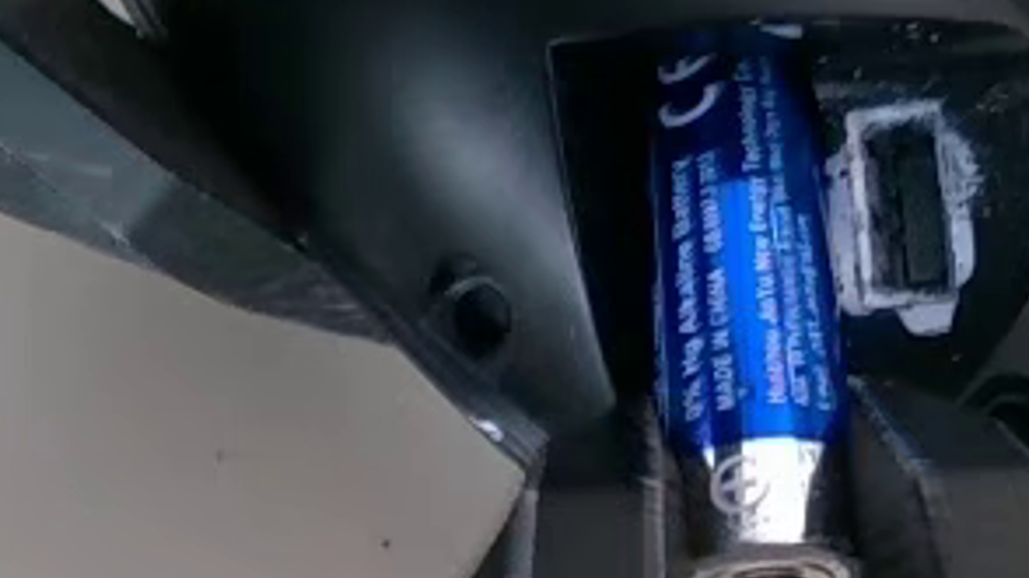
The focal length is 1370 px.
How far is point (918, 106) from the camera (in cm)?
10.7
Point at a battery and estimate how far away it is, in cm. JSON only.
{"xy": [750, 394], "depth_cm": 9.8}
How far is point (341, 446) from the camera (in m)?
0.150
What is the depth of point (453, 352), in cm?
11.3
